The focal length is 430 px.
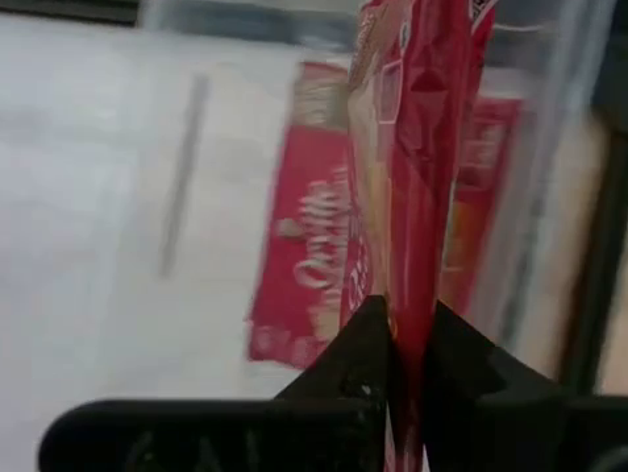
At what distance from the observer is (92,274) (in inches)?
15.38

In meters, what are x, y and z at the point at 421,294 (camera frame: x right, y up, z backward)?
(0.020, -0.011, -0.078)

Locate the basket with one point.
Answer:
(535, 170)

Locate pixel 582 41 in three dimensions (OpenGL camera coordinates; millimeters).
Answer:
(184, 133, -275)

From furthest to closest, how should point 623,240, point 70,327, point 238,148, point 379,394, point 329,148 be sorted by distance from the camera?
point 70,327 > point 238,148 > point 623,240 > point 329,148 > point 379,394

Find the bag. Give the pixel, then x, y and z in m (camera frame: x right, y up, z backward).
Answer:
(415, 144), at (0.018, 0.016, -0.073)

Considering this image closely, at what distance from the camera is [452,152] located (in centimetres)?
7.3

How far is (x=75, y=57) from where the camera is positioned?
40.1 cm

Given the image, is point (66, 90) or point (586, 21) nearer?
point (586, 21)

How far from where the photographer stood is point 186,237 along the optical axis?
0.365 meters

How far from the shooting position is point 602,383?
267 millimetres

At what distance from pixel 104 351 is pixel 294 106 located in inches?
11.65

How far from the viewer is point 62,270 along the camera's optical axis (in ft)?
1.312

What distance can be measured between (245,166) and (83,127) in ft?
0.536

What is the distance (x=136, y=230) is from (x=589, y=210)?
356mm

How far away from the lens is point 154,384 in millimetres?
370

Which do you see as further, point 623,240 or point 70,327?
point 70,327

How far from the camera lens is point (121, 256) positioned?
0.382 metres

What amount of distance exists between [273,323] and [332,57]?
0.710 feet
